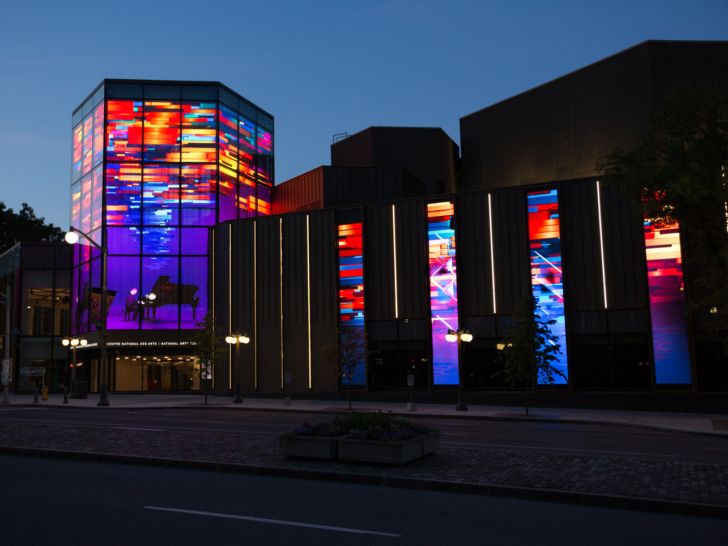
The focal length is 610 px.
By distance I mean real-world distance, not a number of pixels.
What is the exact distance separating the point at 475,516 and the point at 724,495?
12.8ft

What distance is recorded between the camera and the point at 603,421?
23227 millimetres

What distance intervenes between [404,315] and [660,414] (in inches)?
506

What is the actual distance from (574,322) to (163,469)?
22.3m

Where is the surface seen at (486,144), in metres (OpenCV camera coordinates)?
(8.65, -9.04, 43.40)

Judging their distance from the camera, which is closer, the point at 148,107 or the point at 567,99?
the point at 567,99

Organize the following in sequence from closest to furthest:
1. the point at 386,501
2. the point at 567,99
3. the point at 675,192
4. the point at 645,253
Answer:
the point at 386,501 → the point at 675,192 → the point at 645,253 → the point at 567,99

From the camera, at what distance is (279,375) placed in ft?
116

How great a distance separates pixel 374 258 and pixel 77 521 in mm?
26818

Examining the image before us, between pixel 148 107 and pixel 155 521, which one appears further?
pixel 148 107

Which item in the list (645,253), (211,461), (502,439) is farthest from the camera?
(645,253)

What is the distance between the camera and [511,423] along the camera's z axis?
2267cm

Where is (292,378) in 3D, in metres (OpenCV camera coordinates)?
(-4.08, 6.00, 34.96)

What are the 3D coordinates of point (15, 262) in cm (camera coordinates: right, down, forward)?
(-2980, -90, 5183)

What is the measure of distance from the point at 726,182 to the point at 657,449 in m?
11.0

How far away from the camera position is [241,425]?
20.4 meters

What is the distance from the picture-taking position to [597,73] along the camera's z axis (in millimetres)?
36905

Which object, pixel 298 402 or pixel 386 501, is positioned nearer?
pixel 386 501

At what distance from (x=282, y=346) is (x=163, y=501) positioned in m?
26.4

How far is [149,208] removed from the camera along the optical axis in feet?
151

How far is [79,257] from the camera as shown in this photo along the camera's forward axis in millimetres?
49927

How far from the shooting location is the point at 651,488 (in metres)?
9.60

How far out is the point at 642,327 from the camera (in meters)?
28.1
